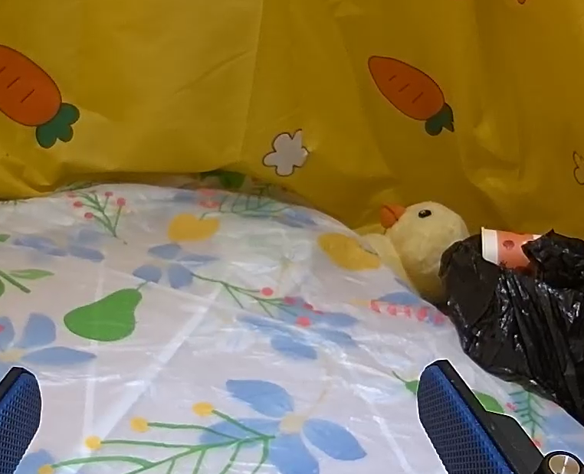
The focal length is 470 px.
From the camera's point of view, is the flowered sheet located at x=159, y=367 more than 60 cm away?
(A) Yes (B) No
(B)
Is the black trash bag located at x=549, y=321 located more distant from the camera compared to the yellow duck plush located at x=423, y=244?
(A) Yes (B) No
(B)
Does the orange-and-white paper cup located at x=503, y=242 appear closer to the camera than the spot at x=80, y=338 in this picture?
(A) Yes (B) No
(B)
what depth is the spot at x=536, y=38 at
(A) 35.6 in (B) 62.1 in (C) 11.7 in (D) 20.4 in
(D)
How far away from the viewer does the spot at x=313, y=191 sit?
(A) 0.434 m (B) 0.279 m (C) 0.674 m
(C)
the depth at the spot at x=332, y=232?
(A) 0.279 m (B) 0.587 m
(B)
